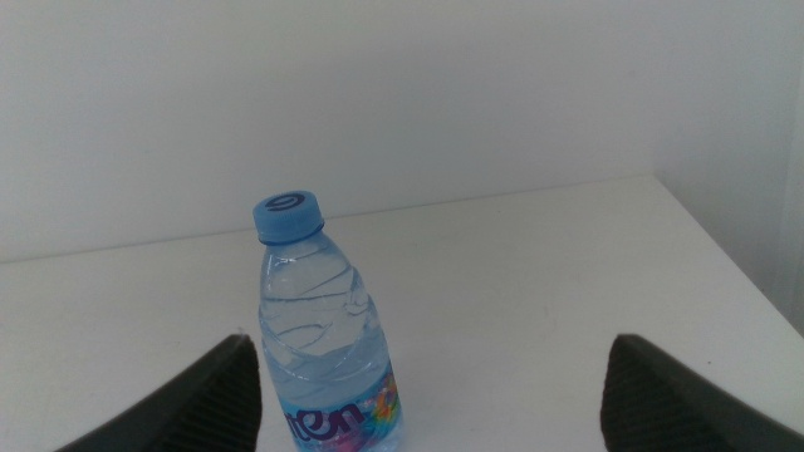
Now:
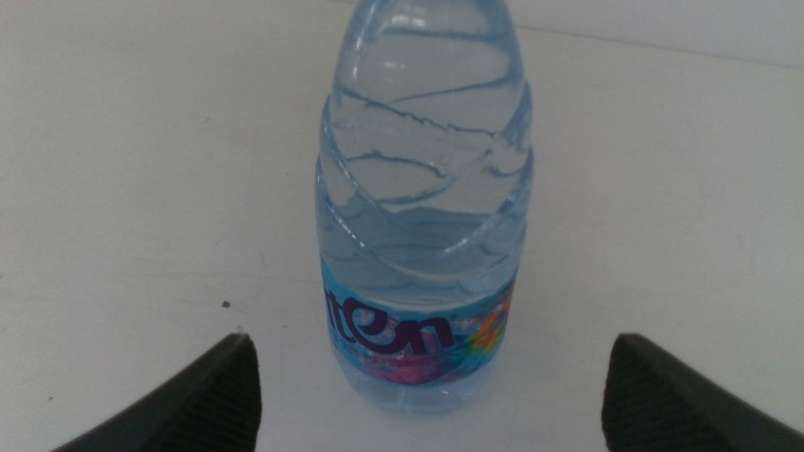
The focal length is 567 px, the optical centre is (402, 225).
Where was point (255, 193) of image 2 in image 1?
hidden
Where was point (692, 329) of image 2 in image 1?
[521, 373]
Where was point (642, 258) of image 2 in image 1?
[486, 339]
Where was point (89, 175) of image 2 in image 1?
[101, 403]
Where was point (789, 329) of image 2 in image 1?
[579, 355]
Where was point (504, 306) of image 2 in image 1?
[389, 390]
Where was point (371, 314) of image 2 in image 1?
[313, 416]
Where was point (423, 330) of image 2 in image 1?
[344, 415]
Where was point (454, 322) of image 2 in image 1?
[359, 404]
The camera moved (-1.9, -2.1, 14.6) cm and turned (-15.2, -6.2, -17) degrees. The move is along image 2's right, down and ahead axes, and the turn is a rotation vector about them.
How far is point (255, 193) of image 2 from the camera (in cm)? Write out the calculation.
Match in image 1: hidden, so can't triangulate
Depth by eye ~ 29.1 cm
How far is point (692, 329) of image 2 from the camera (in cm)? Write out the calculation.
Match in image 1: (521, 373)
Lens distortion: small
With the camera's turn undone = (521, 373) rotated by (15.2, 6.2, 17) degrees = (554, 260)
Shift in x = 554 - 692 = -138 px
Pixels from centre = 554 - 402 = 152 px
Depth = (focal length * move right - pixels from centre * move ahead) / shift = (567 * (-1.9) - 152 * 14.6) / (-138) = (-1077.3 - 2219.2) / (-138) = -3296.5 / (-138) = 23.9 cm
